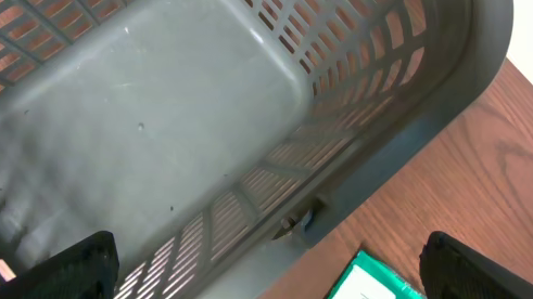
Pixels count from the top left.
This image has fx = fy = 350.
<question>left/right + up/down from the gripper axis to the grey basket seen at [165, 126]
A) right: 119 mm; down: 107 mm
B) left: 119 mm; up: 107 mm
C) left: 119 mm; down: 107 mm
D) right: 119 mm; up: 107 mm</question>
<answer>C) left: 119 mm; down: 107 mm</answer>
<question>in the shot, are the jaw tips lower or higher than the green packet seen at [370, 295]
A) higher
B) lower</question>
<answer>A) higher</answer>
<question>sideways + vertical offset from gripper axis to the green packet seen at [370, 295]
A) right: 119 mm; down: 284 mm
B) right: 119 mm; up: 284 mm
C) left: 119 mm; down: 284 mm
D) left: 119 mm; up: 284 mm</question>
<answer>A) right: 119 mm; down: 284 mm</answer>
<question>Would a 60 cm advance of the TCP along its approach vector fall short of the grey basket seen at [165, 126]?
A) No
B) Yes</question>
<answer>A) No</answer>
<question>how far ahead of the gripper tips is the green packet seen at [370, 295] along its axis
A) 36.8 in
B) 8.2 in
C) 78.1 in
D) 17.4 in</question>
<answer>B) 8.2 in</answer>
